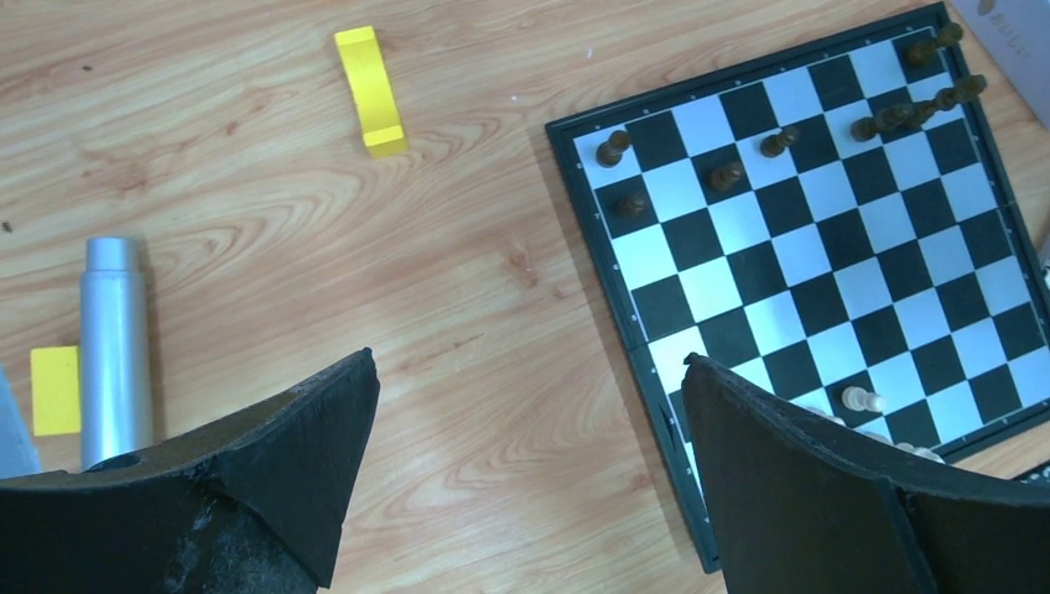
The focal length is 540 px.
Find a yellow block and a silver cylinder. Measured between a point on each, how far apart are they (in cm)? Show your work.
Yellow block: pixel (56, 359), depth ≈ 30.5 cm
Silver cylinder: pixel (114, 333), depth ≈ 30.6 cm
Offset across the image ≈ 3.6 cm
Depth offset = 30.6 − 30.5 = 0.1 cm
Distance = √(offset across the image² + depth offset²) = √(3.6² + 0.1²) = 3.6 cm
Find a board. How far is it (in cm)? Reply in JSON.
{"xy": [840, 275], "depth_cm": 37.1}
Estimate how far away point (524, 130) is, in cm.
37.0
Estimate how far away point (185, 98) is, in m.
0.344
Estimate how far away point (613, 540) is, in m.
0.365
